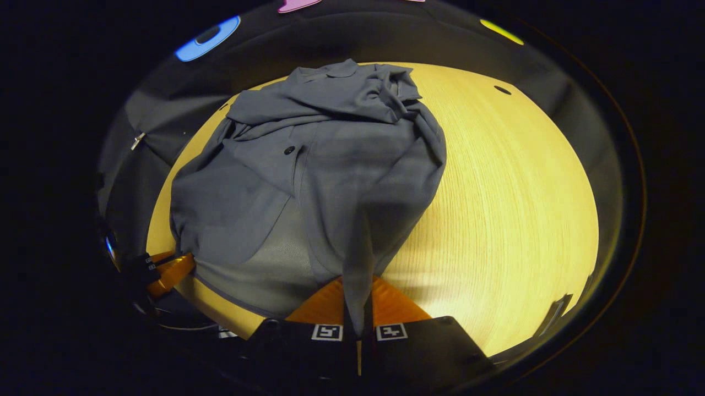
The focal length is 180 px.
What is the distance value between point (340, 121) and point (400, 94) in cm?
11.5

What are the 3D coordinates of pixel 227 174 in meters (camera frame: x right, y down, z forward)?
(-0.198, -0.050, 0.223)

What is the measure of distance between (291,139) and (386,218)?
0.559ft

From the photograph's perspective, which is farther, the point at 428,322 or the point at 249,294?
the point at 249,294

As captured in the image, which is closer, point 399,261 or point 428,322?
point 428,322

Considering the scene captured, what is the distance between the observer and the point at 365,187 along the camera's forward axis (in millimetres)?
171

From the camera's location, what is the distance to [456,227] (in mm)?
143

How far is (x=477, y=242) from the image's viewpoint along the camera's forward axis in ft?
0.432

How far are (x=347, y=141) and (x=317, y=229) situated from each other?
0.413ft

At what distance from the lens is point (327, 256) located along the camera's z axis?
0.474 feet

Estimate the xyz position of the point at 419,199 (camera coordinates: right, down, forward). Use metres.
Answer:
(0.061, -0.003, 0.156)

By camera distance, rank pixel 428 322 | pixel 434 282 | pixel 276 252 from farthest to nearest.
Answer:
pixel 276 252, pixel 434 282, pixel 428 322

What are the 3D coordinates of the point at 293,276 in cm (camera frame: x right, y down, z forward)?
(-5.5, 7.7, 14.2)

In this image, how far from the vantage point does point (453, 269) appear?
0.414 feet

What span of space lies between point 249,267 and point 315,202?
107 millimetres

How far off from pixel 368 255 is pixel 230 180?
22.8 centimetres

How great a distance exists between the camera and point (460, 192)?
15.8 cm

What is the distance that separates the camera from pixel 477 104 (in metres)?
0.222

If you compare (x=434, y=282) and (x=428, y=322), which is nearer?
(x=428, y=322)

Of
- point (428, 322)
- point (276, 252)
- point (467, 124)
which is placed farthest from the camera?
point (467, 124)

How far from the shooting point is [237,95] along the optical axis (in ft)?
1.621

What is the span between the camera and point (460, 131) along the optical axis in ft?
0.640

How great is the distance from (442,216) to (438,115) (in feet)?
0.606
